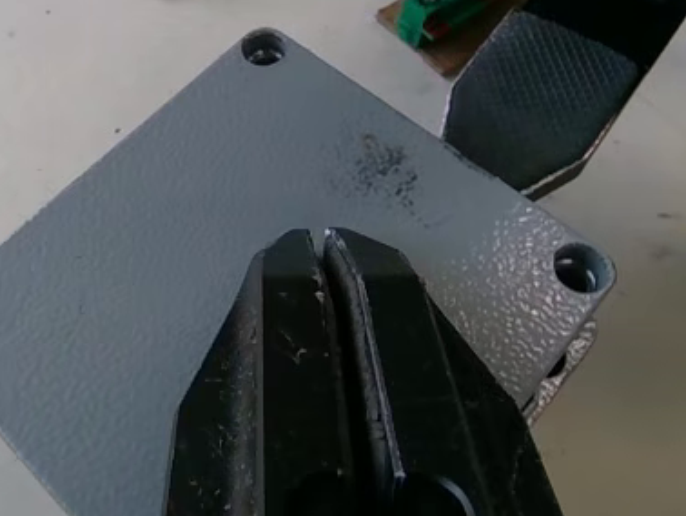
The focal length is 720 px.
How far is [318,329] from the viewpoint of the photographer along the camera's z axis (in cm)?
7.3

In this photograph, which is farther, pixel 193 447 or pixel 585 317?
pixel 585 317

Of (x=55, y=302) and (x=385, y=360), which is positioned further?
(x=55, y=302)

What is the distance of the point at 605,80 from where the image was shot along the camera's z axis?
136mm

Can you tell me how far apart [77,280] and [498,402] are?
65mm

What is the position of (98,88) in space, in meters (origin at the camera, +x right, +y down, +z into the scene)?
(-0.066, -0.046, 0.184)

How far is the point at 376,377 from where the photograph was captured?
0.069m

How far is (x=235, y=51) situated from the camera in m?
0.128

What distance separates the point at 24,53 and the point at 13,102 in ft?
0.059

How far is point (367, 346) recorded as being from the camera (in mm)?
73

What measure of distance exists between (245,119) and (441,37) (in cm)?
9.9

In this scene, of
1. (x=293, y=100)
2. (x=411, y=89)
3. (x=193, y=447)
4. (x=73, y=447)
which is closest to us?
(x=193, y=447)

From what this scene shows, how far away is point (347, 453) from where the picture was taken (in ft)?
0.207

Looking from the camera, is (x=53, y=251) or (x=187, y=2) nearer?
(x=53, y=251)

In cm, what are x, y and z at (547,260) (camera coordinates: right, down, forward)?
(3.0, 0.0, 11.0)

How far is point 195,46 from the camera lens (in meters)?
0.195

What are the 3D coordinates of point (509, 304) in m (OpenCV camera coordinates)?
(0.024, 0.006, 0.108)

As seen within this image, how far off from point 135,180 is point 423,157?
4.8cm

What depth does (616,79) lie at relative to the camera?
5.34 inches

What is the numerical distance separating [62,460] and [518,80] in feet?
0.339

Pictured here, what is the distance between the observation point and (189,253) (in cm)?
10.9

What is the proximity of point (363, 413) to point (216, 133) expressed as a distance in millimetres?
67

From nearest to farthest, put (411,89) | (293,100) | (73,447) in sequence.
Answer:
(73,447) → (293,100) → (411,89)
